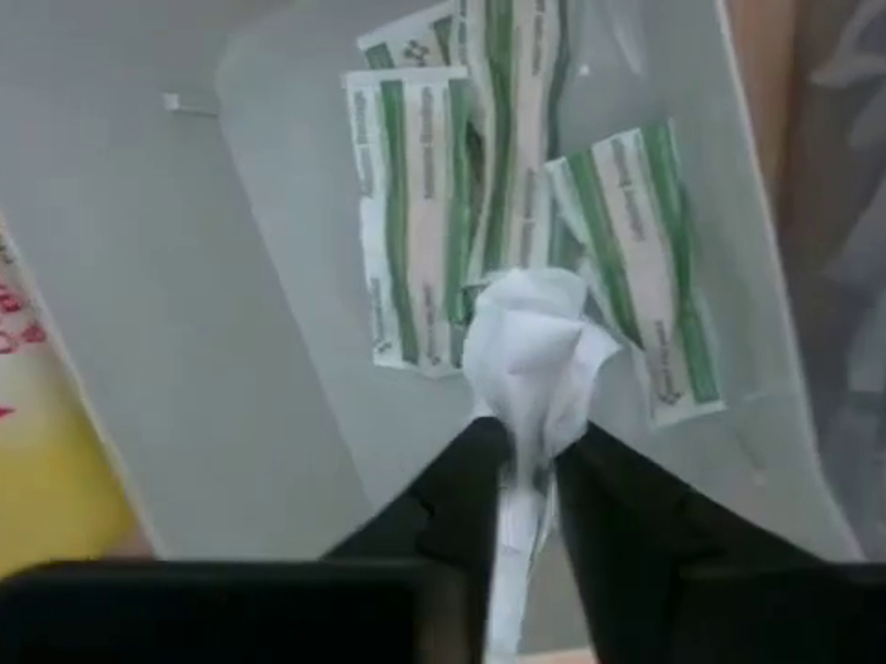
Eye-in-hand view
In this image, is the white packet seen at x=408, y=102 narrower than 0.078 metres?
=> Yes
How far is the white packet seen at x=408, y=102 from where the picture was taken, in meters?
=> 0.165 metres
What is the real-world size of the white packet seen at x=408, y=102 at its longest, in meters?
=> 0.088 metres
